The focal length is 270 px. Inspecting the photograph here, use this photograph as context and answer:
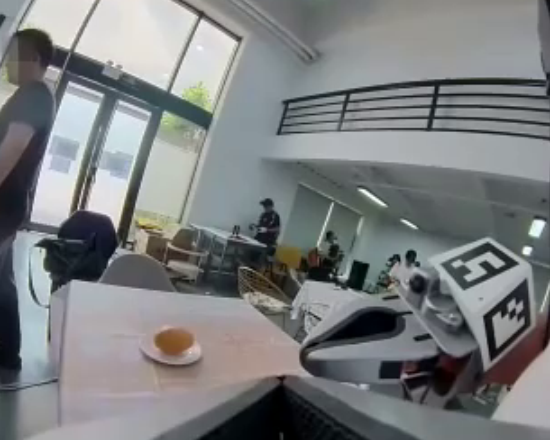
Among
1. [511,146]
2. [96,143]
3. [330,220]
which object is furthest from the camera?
[330,220]

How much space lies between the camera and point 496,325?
0.156m

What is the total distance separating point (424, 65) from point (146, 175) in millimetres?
4735

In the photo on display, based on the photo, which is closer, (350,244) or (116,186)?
(116,186)

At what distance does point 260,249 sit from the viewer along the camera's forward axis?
4301 millimetres

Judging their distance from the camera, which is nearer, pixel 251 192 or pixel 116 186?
pixel 116 186

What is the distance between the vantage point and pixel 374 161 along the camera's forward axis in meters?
3.780

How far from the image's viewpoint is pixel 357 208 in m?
7.027

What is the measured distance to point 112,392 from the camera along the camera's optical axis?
0.394 metres

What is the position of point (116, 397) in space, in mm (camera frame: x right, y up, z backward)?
(-286, -310, -385)

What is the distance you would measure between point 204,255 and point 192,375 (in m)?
3.576

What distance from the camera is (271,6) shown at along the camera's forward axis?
4.681 metres

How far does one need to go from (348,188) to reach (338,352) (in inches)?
266.59

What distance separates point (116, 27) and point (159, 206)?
3.040 meters

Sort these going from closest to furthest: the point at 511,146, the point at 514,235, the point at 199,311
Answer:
the point at 199,311, the point at 511,146, the point at 514,235

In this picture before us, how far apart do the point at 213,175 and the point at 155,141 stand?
1173mm

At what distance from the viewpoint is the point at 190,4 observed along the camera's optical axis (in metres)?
4.061

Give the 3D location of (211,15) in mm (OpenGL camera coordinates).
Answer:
(-1153, 3761, -4354)

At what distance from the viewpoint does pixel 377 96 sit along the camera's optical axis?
13.146 ft

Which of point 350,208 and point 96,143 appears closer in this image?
point 96,143

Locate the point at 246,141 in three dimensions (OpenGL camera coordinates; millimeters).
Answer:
(-559, 1527, -5201)

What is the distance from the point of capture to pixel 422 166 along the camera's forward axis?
3.285 m

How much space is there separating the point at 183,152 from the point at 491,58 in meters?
4.997
